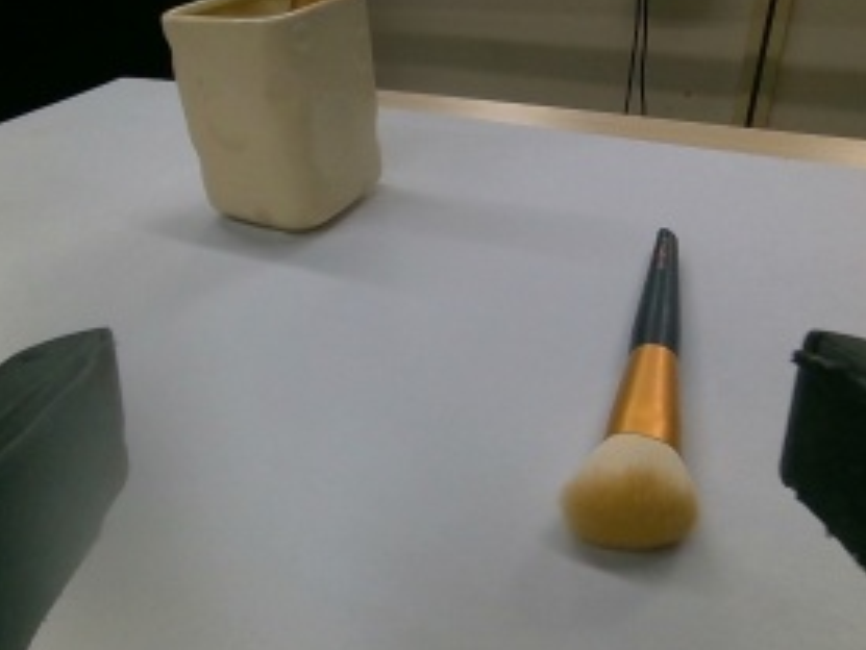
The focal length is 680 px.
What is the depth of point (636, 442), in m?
0.190
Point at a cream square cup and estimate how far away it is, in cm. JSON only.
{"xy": [273, 64], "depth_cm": 30.3}
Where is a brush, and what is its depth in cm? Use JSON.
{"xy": [626, 498], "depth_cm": 17.5}
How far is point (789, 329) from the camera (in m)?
0.255
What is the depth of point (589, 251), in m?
0.316
